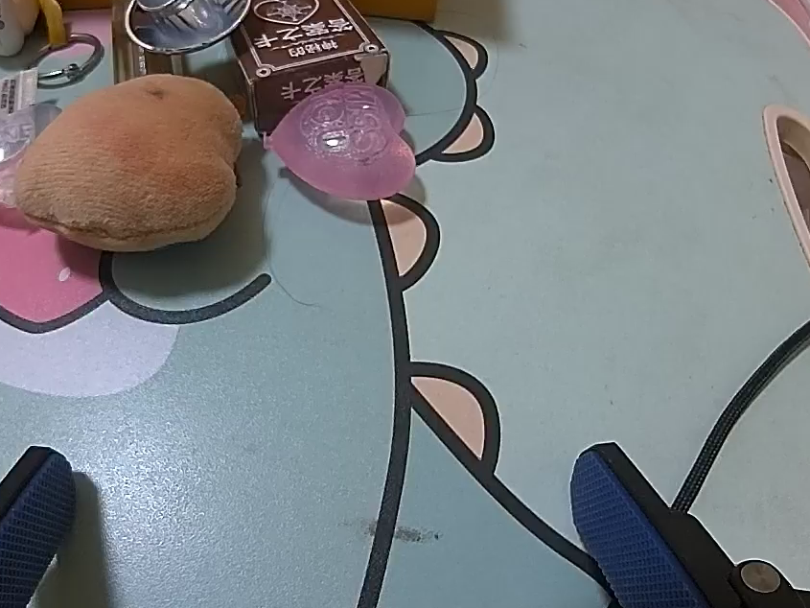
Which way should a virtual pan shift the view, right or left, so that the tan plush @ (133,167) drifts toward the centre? left
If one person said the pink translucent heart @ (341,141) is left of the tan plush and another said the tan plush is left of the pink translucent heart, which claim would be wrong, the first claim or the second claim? the first claim
